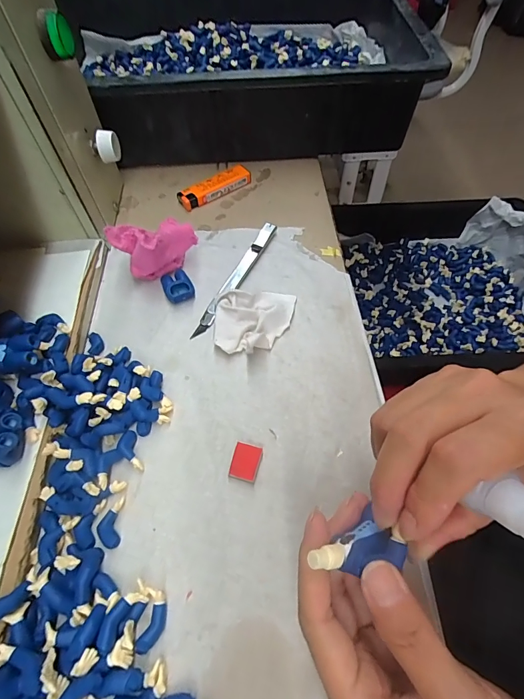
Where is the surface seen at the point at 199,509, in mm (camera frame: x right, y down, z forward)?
(-39, 100, 237)

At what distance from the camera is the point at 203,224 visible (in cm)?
38.1

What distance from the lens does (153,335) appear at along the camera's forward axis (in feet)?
1.009

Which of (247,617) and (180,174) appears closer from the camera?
(247,617)

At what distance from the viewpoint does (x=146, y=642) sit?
7.71 inches

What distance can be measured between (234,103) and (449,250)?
1.494ft

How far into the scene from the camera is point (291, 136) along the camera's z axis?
407mm

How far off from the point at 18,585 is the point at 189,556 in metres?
0.091

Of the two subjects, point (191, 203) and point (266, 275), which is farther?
point (191, 203)

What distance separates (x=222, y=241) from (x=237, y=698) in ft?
1.078

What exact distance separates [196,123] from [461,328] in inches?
17.81

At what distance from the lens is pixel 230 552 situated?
22.4 centimetres

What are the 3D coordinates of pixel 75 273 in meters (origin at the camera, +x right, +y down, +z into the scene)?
(-0.157, -0.063, 0.318)

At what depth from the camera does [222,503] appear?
238 mm

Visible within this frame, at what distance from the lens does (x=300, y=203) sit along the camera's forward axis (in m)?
0.390

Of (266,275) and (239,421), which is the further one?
(266,275)

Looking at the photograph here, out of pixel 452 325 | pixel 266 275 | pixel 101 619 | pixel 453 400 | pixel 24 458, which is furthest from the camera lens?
pixel 452 325

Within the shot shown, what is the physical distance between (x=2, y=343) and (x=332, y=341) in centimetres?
23.3

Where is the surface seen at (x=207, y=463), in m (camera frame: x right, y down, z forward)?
(-0.036, 0.076, 0.252)

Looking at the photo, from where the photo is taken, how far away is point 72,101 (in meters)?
0.313

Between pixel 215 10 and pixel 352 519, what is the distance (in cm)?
65.3

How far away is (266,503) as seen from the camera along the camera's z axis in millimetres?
238

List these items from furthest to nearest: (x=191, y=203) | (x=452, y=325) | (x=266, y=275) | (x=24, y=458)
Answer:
(x=452, y=325) > (x=191, y=203) > (x=266, y=275) > (x=24, y=458)
